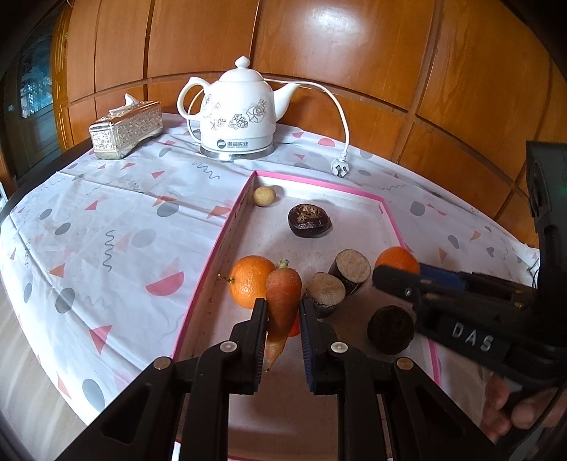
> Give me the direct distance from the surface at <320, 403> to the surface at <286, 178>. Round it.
Just about 10 in.
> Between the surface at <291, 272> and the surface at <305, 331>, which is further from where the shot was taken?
Probably the surface at <291, 272>.
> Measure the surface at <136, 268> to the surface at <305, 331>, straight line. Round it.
About 7 in.
